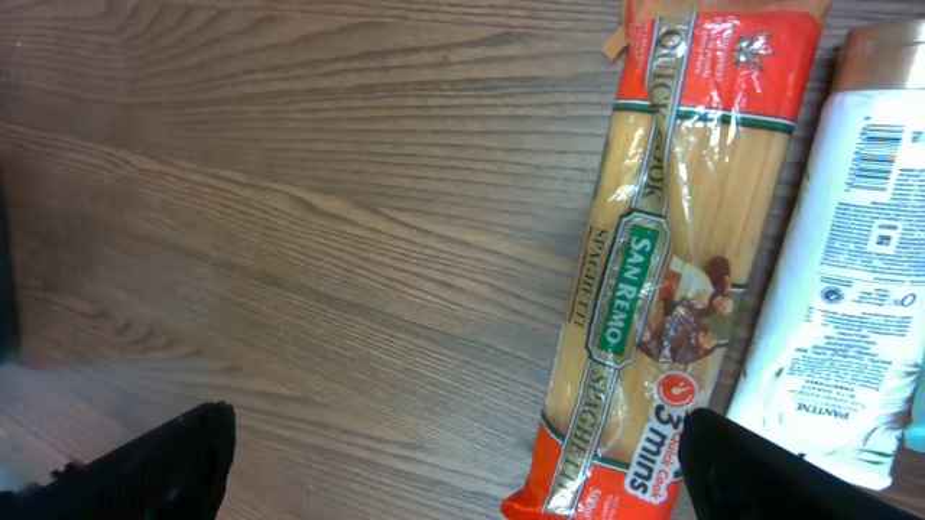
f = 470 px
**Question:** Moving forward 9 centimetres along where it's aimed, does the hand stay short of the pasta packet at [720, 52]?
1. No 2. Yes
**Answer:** 2

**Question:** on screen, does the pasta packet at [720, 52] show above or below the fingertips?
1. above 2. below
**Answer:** 1

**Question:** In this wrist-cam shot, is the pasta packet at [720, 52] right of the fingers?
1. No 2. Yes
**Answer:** 2

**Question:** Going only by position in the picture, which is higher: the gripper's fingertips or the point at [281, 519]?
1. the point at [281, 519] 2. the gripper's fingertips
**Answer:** 2

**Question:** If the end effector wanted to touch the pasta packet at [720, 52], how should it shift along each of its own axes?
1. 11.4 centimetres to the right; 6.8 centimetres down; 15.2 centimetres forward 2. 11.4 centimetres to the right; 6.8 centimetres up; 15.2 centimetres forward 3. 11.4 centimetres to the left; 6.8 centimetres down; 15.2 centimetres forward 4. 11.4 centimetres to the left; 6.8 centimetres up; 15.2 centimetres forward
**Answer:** 2

